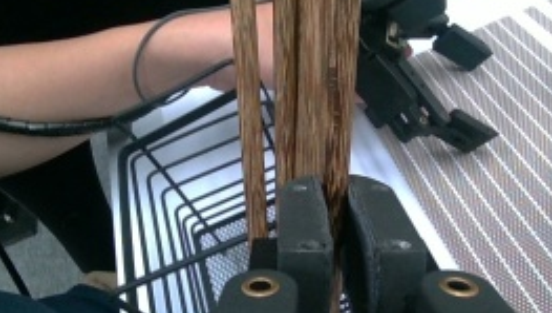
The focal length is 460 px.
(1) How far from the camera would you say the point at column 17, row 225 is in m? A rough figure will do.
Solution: 1.30
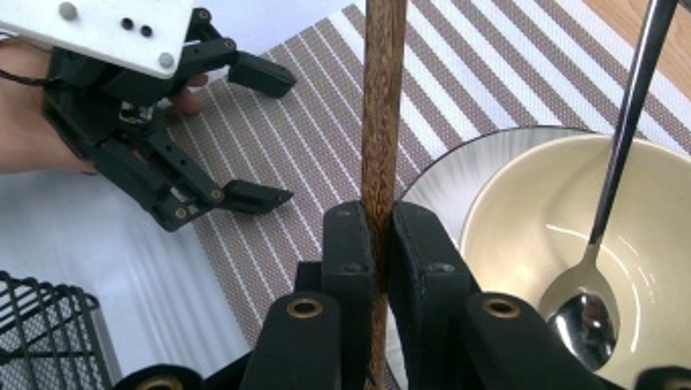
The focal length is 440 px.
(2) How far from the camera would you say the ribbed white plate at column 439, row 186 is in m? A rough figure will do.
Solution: 0.25
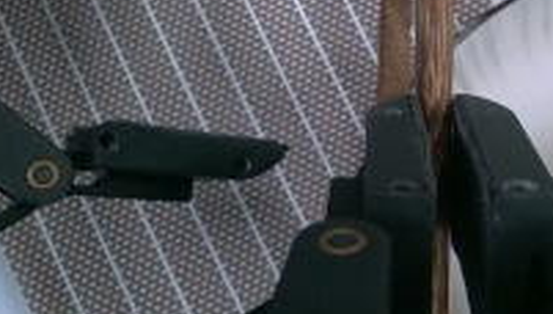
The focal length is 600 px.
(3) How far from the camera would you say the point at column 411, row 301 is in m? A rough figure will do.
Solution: 0.07
